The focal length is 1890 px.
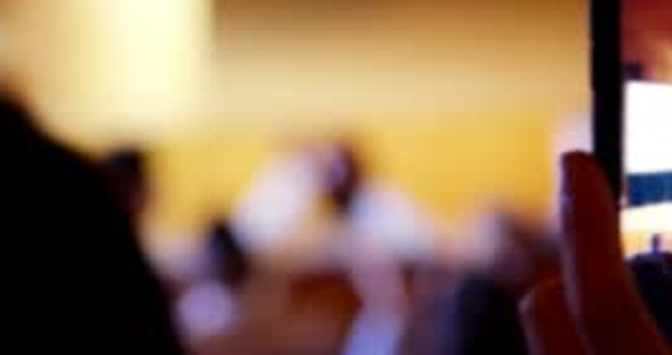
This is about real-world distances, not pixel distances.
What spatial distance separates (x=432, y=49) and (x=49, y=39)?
1.45m

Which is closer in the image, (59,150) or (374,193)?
(59,150)

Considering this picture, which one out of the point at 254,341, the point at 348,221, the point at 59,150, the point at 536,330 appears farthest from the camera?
the point at 348,221

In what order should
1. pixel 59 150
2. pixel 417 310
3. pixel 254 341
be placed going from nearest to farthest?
1. pixel 59 150
2. pixel 417 310
3. pixel 254 341

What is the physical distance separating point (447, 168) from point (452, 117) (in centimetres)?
19

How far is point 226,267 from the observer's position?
198 inches

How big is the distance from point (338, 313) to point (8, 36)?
5.08 feet

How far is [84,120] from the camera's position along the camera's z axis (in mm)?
6580

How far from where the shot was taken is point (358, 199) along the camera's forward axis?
5.94 m

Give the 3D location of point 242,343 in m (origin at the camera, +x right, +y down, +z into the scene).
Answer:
(-0.24, 0.42, 4.86)

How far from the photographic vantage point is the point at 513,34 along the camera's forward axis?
716 cm

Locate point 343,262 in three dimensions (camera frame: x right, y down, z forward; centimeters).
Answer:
(3, 29, 650)

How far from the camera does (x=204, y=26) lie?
6885 millimetres

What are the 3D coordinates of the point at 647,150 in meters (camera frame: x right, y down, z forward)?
(0.12, -0.01, 0.75)

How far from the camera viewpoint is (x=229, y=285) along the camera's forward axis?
5.08 meters

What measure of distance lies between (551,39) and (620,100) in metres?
6.46

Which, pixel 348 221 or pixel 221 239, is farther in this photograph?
pixel 348 221

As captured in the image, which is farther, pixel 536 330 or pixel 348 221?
pixel 348 221

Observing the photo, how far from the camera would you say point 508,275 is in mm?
4104

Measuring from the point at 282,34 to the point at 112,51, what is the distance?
0.70m

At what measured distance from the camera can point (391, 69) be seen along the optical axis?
7052 millimetres

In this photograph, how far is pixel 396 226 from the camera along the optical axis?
638 cm

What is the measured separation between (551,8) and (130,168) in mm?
3841
